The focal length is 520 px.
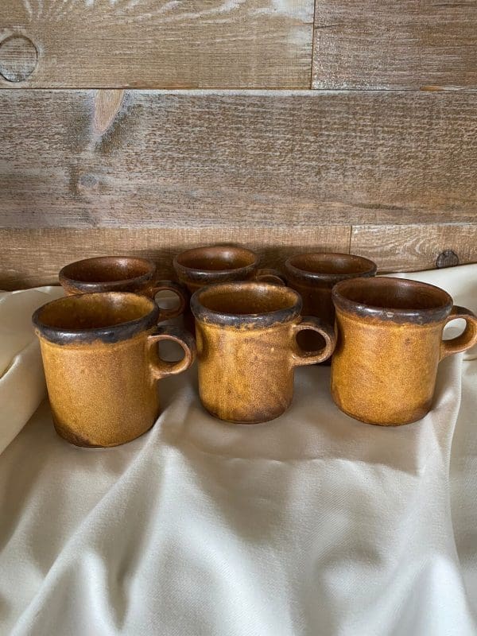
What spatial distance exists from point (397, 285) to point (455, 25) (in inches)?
15.3

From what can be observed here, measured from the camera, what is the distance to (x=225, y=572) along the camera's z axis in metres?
0.41

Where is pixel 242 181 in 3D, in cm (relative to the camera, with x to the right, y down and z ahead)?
(1, -21, 79)

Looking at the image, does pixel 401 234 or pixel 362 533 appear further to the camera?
pixel 401 234

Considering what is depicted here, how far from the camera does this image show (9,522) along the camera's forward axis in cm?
46

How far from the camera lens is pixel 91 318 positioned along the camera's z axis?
2.02 feet

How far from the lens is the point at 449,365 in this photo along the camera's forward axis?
2.16ft

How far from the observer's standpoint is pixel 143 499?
0.48 metres

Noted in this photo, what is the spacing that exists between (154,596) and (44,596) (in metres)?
0.08

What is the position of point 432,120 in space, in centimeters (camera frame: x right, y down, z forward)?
(29, -29, 77)

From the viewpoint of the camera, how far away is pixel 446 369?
661 mm

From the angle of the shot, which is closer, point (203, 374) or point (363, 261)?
point (203, 374)

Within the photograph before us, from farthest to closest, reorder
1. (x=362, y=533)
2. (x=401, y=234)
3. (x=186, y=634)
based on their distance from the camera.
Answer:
(x=401, y=234)
(x=362, y=533)
(x=186, y=634)

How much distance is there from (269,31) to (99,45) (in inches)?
9.2

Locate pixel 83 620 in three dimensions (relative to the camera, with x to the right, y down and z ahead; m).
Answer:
(-0.12, 0.23, 0.39)

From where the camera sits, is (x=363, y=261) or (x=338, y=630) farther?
(x=363, y=261)

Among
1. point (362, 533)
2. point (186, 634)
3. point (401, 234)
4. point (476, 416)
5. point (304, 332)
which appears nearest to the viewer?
point (186, 634)

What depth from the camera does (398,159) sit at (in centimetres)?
79

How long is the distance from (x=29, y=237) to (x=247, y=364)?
0.45 metres

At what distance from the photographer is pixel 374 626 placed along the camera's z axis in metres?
0.38

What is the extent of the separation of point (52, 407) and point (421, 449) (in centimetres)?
40

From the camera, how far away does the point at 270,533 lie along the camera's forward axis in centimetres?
44

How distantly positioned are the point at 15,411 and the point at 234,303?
0.28m
